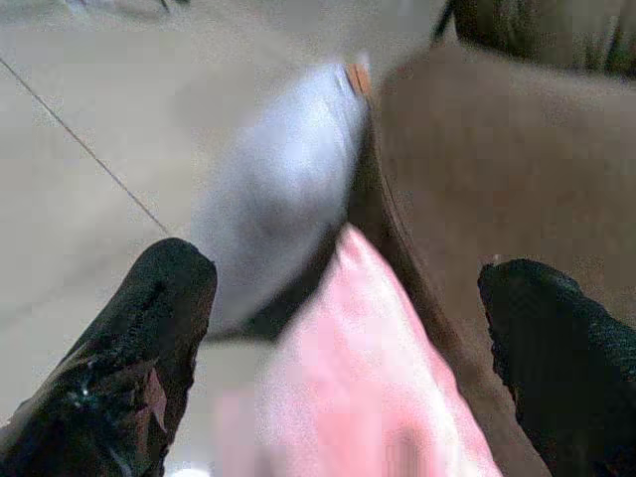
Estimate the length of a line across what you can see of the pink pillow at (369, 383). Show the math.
Actual span ≈ 14.6 cm
Edge pixels: (266, 442), (434, 347)
Span in the image = sqrt((434 - 266)^2 + (442 - 347)^2) = 193 px
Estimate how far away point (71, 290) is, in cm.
58.5
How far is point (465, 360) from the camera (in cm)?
26.4
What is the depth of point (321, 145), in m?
0.342
